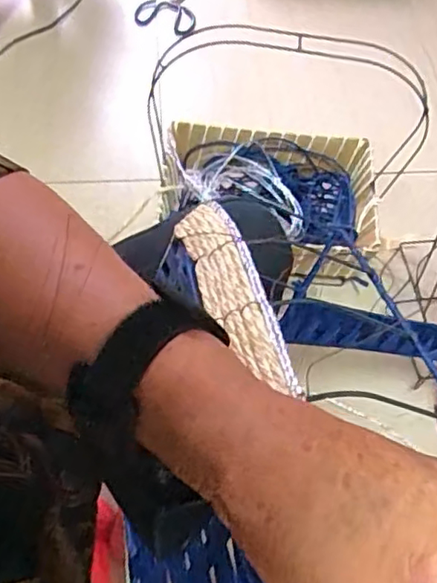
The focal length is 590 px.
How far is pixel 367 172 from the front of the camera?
1.01 metres

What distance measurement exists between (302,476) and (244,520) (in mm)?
21

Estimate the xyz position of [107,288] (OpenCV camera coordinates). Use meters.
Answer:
(-0.044, -0.001, 0.237)

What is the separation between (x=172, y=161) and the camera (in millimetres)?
933

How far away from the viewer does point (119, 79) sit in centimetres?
139.0

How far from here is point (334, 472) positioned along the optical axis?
0.572 ft

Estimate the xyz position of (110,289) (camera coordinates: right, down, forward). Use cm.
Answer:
(-4.2, -0.1, 23.6)

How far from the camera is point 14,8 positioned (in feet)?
4.41

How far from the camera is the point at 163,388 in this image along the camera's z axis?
0.665ft

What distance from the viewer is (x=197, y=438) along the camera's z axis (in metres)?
0.19

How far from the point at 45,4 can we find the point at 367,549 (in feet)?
4.71

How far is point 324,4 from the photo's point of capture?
134.5 centimetres

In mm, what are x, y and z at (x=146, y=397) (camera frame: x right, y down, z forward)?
(-25, 37, 209)

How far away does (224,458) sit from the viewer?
0.598ft

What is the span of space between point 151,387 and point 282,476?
0.06 metres
